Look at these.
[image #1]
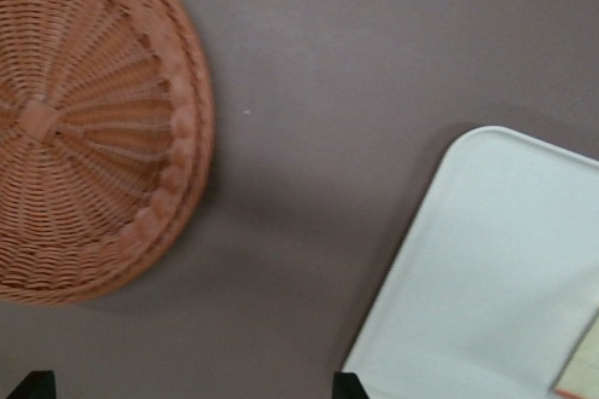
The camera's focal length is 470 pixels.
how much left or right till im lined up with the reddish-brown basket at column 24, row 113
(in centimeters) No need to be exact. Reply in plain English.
To be in line with the reddish-brown basket at column 24, row 113, the fingertips should slide 16 centimeters to the left.
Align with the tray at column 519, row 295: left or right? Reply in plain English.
Horizontally, the tray at column 519, row 295 is offset from the gripper to the right.
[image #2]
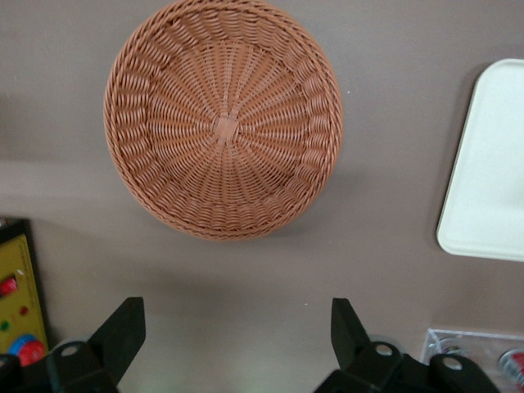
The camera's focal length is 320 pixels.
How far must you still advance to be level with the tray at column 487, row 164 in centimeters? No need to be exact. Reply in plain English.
The forward distance from the fingertips along the gripper's pointing direction to the tray at column 487, row 164 is 28 centimeters.
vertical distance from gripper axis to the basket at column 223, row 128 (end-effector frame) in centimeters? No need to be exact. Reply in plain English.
Relative to where the jaws point in the wrist view, the basket at column 223, row 128 is 10 centimeters up.
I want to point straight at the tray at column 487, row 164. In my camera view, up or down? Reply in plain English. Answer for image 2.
In image space, the end effector points at the tray at column 487, row 164 after moving up.
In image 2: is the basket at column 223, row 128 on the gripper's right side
no
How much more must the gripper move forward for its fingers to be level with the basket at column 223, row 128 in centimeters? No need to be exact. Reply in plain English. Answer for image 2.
The remaining forward travel before the fingers are even with the basket at column 223, row 128 is 28 centimeters.
